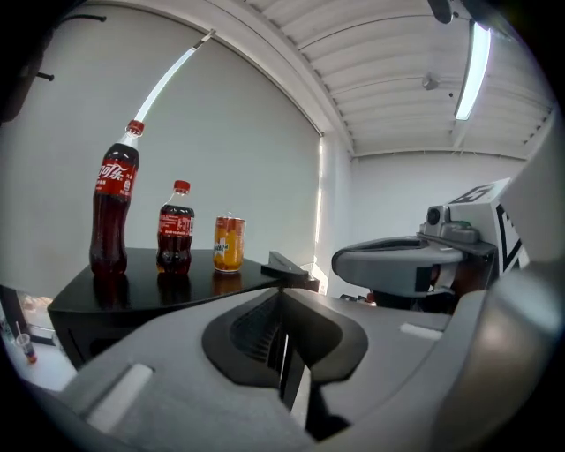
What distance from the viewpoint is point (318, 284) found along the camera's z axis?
0.893 feet

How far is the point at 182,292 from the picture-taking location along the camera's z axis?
139mm

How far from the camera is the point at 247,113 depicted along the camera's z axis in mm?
791

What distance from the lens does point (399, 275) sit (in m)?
0.067

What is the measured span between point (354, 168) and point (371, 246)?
2.807m

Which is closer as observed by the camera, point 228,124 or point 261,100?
point 228,124

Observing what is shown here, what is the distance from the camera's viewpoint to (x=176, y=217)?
178mm

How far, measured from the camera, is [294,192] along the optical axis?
123.6 cm

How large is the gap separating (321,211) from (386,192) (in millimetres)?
1427

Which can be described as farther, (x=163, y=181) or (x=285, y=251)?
(x=285, y=251)

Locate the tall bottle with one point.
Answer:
(114, 213)

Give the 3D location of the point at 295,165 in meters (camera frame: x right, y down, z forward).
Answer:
(0.127, -0.565, 1.242)

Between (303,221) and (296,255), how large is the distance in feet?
1.184

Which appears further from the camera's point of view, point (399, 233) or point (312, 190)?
point (399, 233)

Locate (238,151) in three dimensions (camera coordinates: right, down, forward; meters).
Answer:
(-0.279, -0.461, 0.774)

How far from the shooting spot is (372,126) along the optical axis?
5.375ft

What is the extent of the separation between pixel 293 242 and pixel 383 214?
180.9 centimetres

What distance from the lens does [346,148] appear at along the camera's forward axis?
2077 millimetres
